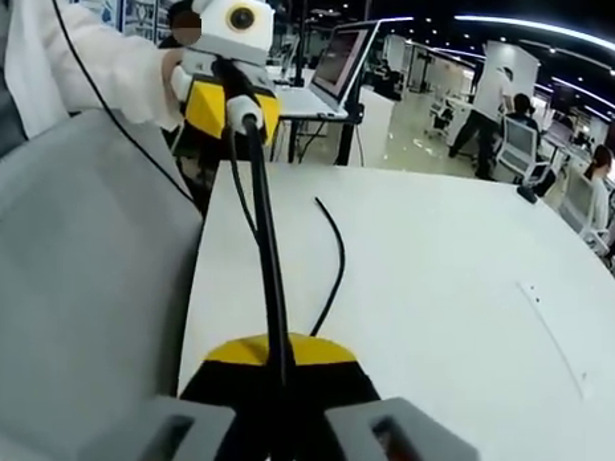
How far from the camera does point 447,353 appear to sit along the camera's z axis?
308 mm

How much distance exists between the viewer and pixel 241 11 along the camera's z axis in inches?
7.31

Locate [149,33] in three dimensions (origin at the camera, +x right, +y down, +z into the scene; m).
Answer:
(-1.524, -1.918, 1.896)

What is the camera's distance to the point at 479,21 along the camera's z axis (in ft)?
10.45

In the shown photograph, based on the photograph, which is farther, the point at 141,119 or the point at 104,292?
the point at 141,119

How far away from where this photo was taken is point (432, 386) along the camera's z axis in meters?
0.27

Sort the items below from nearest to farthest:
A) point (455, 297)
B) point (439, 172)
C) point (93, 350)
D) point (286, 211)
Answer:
1. point (93, 350)
2. point (455, 297)
3. point (286, 211)
4. point (439, 172)

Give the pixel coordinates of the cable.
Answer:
(263, 235)

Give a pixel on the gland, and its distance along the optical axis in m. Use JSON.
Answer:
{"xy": [247, 117], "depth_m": 0.140}

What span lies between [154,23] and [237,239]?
9.595ft

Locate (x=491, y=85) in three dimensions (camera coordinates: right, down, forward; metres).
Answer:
(2.282, -1.681, 2.504)

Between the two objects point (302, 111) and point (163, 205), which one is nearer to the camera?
point (163, 205)

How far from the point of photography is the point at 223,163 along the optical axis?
649mm

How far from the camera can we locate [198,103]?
0.507 feet

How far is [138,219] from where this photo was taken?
0.979ft

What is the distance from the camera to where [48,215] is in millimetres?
164

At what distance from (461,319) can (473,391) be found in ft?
0.39

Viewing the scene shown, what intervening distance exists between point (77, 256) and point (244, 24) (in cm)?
26.5

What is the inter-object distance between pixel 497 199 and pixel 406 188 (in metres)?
0.36
